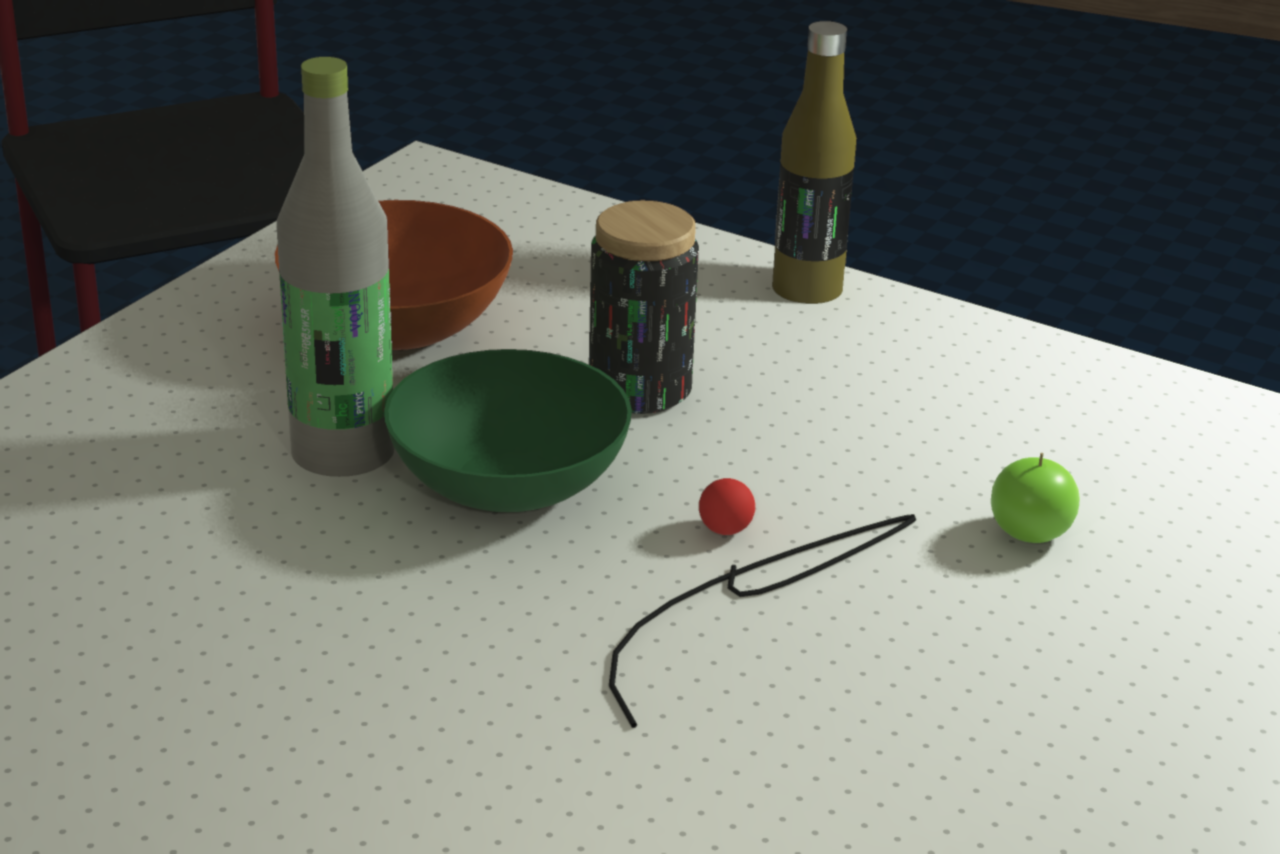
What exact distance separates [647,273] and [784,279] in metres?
0.254

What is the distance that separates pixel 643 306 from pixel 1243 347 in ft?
7.649

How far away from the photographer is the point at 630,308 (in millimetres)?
1612

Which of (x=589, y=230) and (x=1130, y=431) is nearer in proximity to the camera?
(x=1130, y=431)

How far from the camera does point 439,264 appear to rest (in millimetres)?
1814

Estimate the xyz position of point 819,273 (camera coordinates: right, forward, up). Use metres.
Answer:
(0.148, 1.809, 0.127)

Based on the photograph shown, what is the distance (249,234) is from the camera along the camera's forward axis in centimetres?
299.7

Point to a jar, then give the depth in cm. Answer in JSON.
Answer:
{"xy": [644, 302], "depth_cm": 160.8}

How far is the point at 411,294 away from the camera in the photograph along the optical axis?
71.11 inches

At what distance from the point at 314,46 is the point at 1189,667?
3603mm

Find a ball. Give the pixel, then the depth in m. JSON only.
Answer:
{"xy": [727, 506], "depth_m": 1.505}

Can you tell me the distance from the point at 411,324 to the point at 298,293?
0.179m

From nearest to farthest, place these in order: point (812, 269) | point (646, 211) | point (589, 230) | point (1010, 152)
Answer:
point (646, 211) → point (812, 269) → point (589, 230) → point (1010, 152)

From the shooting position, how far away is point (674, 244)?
5.230 feet

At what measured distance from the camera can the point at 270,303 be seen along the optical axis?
1797mm

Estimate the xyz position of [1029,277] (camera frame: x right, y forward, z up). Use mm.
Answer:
(694, 3901, 267)

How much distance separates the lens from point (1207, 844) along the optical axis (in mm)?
1274

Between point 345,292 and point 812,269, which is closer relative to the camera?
point 345,292

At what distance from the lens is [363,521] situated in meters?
1.531
